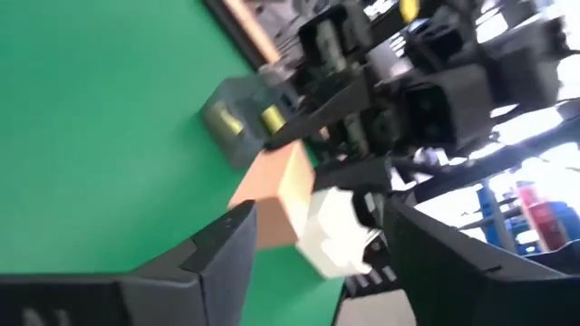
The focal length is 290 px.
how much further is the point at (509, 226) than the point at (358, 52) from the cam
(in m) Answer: 3.078
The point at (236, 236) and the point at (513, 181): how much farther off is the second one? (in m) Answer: 3.406
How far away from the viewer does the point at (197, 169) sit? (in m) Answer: 0.436
